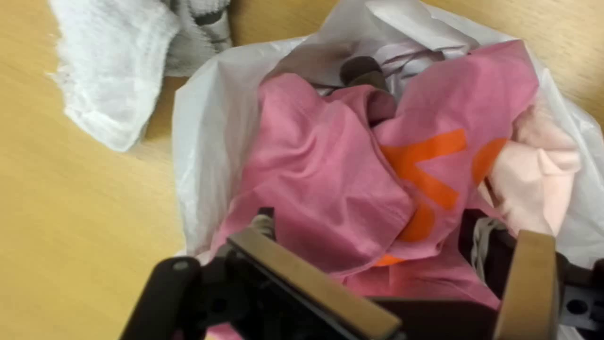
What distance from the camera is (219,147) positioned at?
0.202 m

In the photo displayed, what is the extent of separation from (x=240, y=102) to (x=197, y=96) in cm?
2.5

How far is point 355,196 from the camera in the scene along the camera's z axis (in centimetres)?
16.7

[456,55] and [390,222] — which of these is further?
[456,55]

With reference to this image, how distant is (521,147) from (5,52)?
46.1cm

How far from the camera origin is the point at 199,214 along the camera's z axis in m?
0.195

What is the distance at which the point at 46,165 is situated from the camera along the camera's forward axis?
1.266ft

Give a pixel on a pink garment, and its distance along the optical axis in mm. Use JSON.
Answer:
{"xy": [311, 189], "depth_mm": 172}

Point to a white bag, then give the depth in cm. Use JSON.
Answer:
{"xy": [212, 141], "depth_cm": 20.0}

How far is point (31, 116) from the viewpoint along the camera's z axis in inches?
14.43

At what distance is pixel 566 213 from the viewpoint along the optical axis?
23.2 cm

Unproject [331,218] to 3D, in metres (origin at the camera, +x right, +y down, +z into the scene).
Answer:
(0.013, 0.022, 0.165)

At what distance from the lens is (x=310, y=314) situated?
81 mm

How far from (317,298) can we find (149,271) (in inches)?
15.08

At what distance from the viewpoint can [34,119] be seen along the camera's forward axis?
1.204 feet

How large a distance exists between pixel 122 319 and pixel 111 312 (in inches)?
0.70

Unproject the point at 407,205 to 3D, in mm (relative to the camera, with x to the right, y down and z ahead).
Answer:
(49, 16, 164)

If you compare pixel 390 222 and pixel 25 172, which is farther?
pixel 25 172

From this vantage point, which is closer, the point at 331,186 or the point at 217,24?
the point at 331,186
